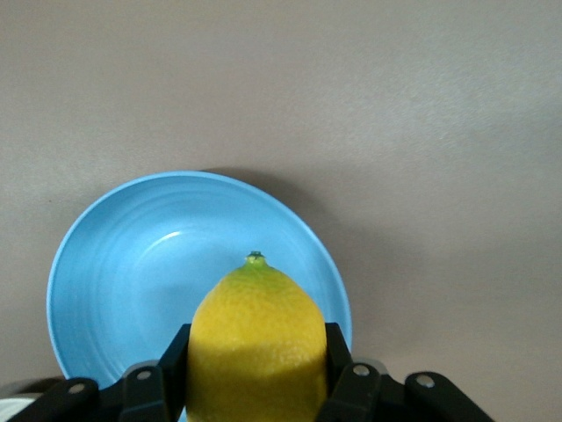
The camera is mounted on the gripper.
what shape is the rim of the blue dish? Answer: round
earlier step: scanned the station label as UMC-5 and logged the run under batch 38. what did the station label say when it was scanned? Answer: UMC-5
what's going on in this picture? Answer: a black gripper has a yellow lemon between its jaws, with a blue dish on a plain greyish surface behind it.
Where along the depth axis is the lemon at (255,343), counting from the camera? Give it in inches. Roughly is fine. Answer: 5
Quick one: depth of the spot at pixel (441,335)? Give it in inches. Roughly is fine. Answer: 9
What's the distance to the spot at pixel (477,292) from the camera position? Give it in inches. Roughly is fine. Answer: 9
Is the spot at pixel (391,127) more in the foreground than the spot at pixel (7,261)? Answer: yes
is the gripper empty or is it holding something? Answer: it's holding a lemon between its jaws.
